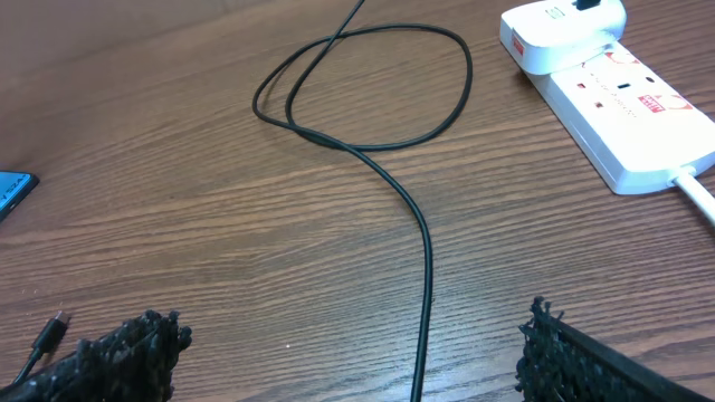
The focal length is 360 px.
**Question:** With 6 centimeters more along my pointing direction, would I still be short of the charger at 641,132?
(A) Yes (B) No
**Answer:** A

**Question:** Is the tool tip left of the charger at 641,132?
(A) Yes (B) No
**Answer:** A

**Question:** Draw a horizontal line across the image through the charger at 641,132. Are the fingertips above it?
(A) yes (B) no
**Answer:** B

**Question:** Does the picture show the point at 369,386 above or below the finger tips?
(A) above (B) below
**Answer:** B

